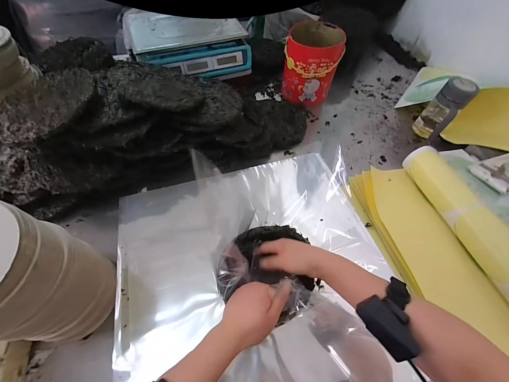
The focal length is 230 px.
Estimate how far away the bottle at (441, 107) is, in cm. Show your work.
Endpoints: (469, 79), (418, 136)
Actual size: about 22.0 cm
Apparent size = sqrt((469 - 418)^2 + (136 - 79)^2) = 76 px
Depth = focal length * actual size / apparent size = 230 * 22.0 / 76 = 66.6 cm
